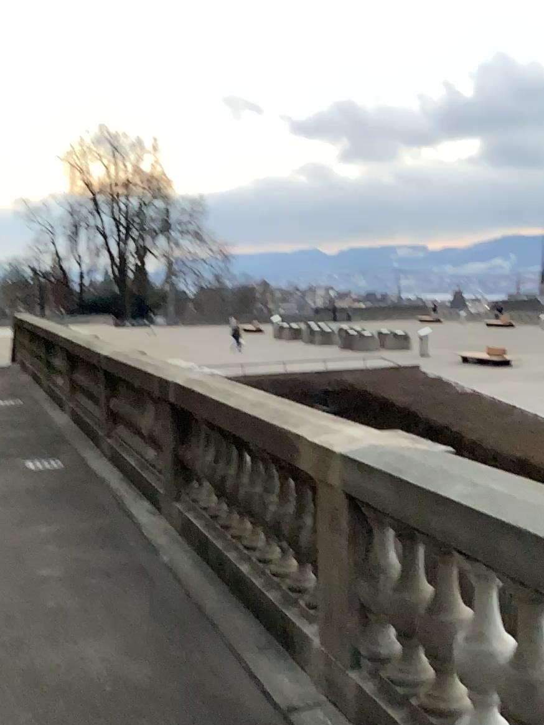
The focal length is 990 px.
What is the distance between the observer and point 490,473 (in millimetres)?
3147

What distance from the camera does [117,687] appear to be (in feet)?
13.6

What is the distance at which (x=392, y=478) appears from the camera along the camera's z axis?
3.32m

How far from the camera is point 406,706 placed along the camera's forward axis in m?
3.41

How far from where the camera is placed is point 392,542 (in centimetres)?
363

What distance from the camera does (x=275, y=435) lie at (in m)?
4.50

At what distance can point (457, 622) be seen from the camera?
10.3 ft
